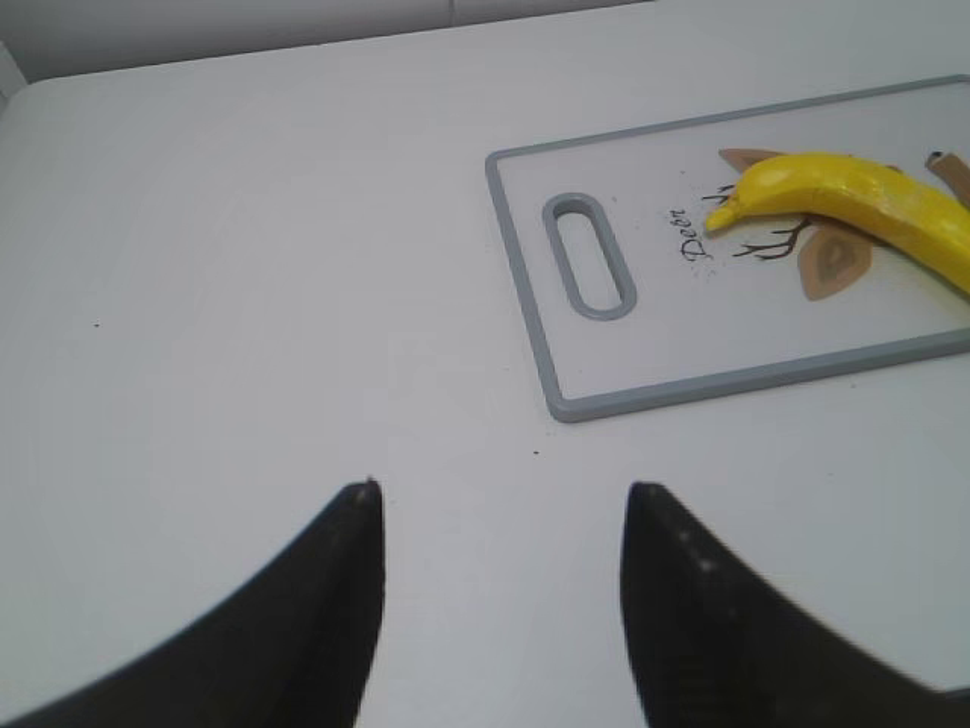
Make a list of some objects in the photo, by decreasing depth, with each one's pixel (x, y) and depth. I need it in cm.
white cutting board: [707, 319]; 41.7 cm
yellow banana: [931, 226]; 41.4 cm

